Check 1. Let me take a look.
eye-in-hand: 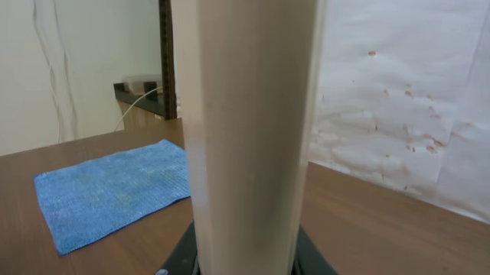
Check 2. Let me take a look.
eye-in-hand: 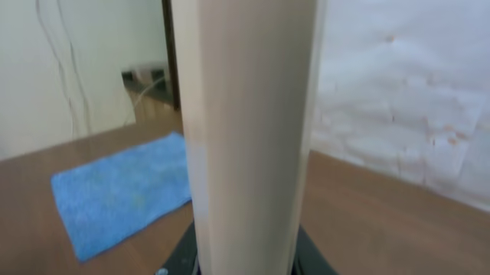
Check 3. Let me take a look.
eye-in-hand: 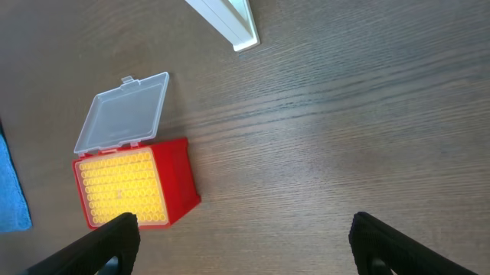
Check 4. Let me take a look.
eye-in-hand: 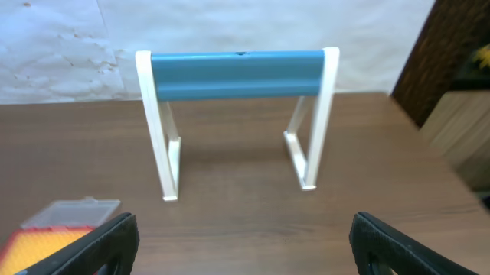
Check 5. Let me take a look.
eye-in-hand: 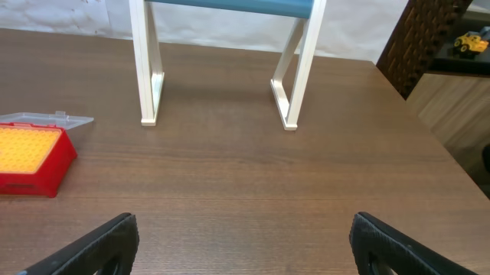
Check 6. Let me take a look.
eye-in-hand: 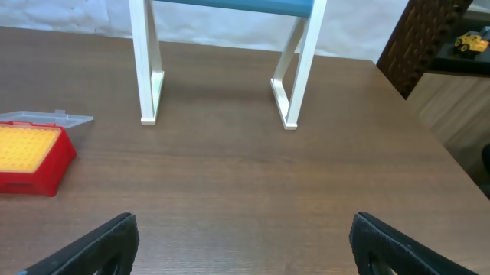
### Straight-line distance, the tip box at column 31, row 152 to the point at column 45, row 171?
approx 30 millimeters

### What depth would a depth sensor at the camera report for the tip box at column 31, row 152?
336 millimeters from the camera.

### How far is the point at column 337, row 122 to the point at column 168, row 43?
Approximately 498 millimeters.

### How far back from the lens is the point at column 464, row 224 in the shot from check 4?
It's roughly 489 millimeters from the lens.

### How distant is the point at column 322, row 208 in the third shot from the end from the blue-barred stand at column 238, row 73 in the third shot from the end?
Just about 317 millimeters.

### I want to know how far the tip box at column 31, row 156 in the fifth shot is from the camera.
About 336 millimeters.

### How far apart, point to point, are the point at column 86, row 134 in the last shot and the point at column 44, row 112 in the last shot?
approx 102 millimeters

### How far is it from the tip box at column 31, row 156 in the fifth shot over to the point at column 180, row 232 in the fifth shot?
Roughly 226 millimeters in a straight line.

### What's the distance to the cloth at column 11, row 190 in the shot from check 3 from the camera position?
Approximately 458 millimeters.

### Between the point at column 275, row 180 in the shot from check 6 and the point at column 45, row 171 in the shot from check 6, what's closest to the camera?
The nearer one is the point at column 45, row 171 in the shot from check 6.

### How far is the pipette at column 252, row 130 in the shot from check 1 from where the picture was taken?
The depth is 52 millimeters.

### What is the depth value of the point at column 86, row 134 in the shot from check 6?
Maybe 443 millimeters.

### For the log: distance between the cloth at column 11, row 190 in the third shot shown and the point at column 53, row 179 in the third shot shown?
Close to 124 millimeters.

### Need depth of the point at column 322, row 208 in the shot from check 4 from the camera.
Approximately 503 millimeters.

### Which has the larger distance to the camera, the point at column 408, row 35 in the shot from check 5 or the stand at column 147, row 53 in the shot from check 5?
It's the point at column 408, row 35 in the shot from check 5.

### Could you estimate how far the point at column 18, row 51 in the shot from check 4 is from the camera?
589 millimeters, roughly.

